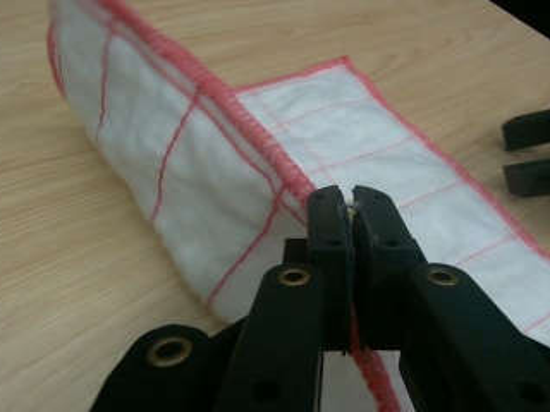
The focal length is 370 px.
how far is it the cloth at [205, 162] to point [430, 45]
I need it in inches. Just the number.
12
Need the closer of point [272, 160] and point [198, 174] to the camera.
point [272, 160]
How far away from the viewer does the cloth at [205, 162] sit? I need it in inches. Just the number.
6
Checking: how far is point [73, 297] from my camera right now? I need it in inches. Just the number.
7
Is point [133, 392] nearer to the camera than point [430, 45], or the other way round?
point [133, 392]
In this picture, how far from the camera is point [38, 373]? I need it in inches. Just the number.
6
